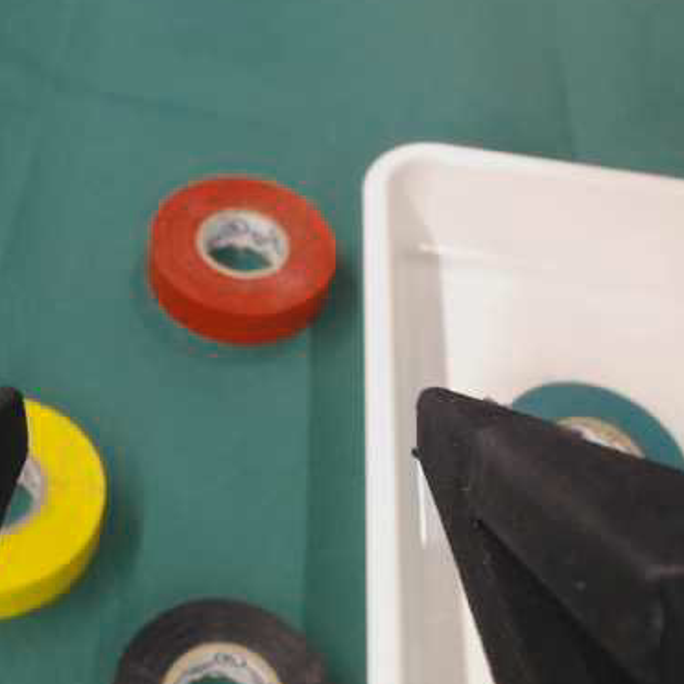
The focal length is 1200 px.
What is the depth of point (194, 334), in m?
0.449
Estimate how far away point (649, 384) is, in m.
0.468
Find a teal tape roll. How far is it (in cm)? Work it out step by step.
Location: (561, 402)
Edge pixels: (532, 389), (674, 441)
Apparent span = sqrt((674 - 532)**2 + (441 - 389)**2) = 151 px
True span ~ 5.3 cm
Depth = focal length * true span / apparent span = 1200 * 5.3 / 151 = 42.1 cm
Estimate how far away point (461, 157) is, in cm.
46.6
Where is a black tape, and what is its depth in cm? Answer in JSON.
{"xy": [200, 624], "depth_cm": 36.3}
